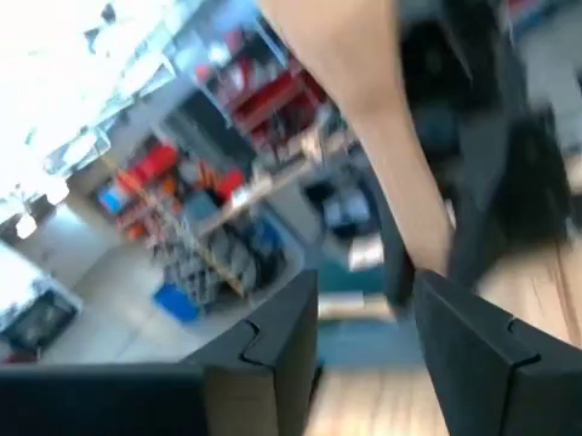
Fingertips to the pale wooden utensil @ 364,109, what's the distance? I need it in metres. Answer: Distance is 0.062 metres.
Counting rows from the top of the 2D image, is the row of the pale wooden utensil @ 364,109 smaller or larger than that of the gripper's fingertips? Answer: The row number is smaller for the pale wooden utensil @ 364,109.
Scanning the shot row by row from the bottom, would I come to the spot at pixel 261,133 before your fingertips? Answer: No.
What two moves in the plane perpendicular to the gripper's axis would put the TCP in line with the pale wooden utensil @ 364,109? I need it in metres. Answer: Move 0.001 metres to the right and 0.046 metres up.
